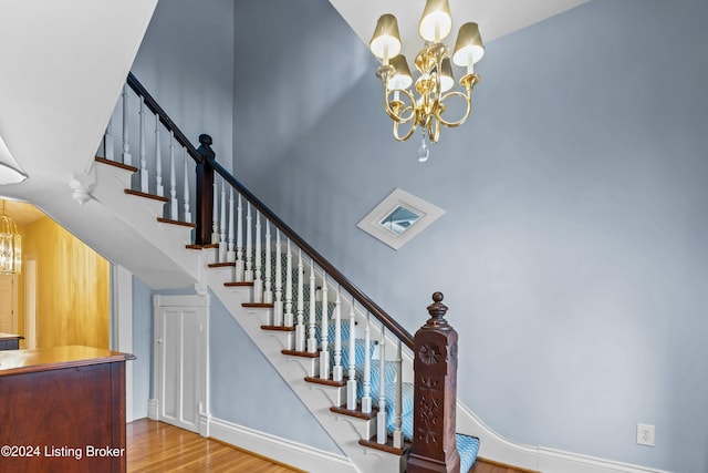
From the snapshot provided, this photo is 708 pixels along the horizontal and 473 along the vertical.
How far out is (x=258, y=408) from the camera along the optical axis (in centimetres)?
280

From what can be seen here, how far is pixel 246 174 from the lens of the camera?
4.40 metres

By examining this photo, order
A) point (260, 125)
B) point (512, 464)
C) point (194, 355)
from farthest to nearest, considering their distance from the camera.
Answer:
point (260, 125), point (194, 355), point (512, 464)

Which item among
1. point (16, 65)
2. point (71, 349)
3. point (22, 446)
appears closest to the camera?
point (16, 65)

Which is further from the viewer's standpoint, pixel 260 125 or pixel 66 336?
pixel 66 336

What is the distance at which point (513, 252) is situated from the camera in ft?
8.60

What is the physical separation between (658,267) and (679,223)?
27cm

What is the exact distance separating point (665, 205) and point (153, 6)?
265 centimetres

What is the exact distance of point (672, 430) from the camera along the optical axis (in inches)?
83.2

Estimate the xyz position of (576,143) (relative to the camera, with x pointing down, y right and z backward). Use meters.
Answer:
(-0.59, 1.41, -2.46)

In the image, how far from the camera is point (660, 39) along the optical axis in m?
2.26

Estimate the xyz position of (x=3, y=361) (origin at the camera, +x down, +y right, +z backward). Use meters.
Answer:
(0.57, -1.59, -1.76)

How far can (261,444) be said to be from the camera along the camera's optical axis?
2760mm

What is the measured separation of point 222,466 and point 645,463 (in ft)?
8.38

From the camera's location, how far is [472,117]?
284 cm

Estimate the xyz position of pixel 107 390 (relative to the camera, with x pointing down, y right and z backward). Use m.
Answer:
(0.77, -1.23, -1.94)

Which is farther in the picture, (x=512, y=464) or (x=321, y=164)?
(x=321, y=164)

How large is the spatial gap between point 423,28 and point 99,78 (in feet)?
4.61

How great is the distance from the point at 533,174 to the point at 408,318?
1359 mm

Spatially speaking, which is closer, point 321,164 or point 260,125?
point 321,164

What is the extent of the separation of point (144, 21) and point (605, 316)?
2697 millimetres

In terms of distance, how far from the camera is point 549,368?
2.46 metres

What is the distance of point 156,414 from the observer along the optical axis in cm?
353
